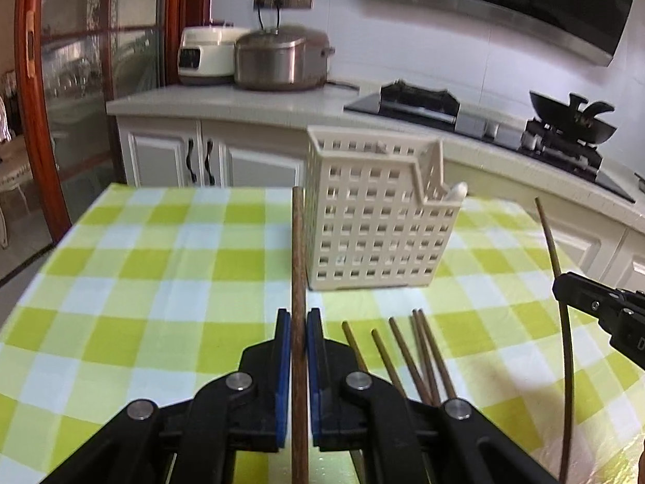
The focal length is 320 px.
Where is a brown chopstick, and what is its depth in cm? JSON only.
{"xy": [399, 338], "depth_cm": 27.3}
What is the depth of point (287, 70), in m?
0.827
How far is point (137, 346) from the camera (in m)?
0.248
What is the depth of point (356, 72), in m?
1.074
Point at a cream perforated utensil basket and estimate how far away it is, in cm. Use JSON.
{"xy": [382, 212], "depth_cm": 28.0}
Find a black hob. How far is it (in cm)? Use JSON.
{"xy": [371, 107], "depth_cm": 71.1}
